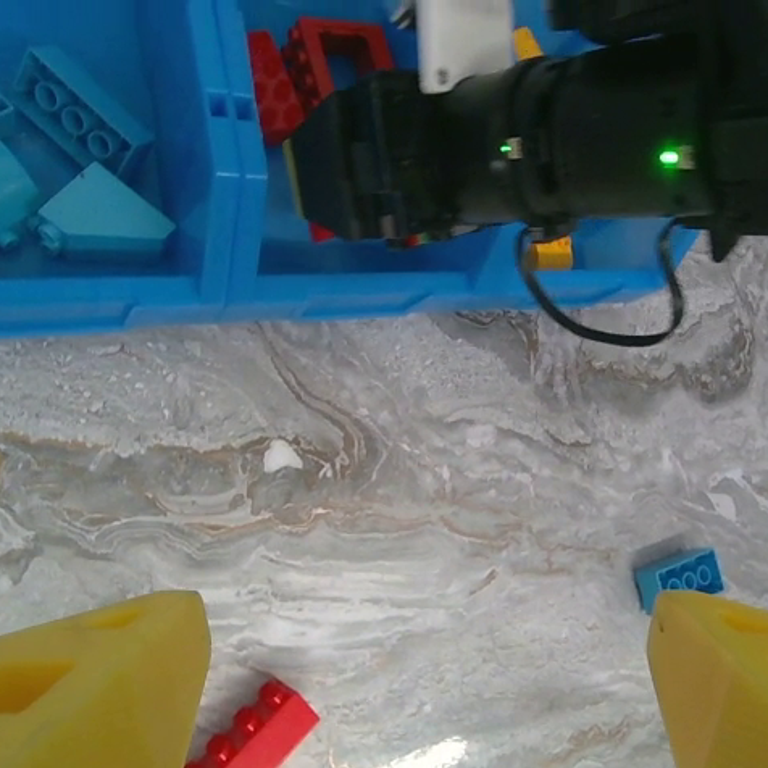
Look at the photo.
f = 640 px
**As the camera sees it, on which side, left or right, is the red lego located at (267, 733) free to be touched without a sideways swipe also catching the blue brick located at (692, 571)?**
left

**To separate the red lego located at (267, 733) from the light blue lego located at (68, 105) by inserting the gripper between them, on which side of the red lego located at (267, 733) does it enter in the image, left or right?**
left

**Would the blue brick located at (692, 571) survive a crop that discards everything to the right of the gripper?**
no

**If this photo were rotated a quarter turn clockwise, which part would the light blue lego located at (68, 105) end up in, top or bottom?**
top

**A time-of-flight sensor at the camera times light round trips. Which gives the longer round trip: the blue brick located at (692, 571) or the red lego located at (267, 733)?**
the blue brick

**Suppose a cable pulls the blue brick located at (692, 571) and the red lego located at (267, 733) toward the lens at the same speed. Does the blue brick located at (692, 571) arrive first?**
no

